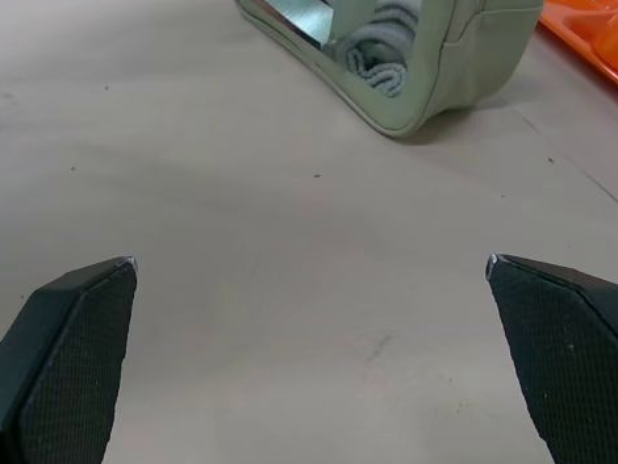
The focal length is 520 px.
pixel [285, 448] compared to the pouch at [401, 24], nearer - Pixel [285, 448].
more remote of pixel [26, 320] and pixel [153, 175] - Pixel [153, 175].
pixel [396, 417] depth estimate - 20.5cm.
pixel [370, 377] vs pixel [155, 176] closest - Pixel [370, 377].
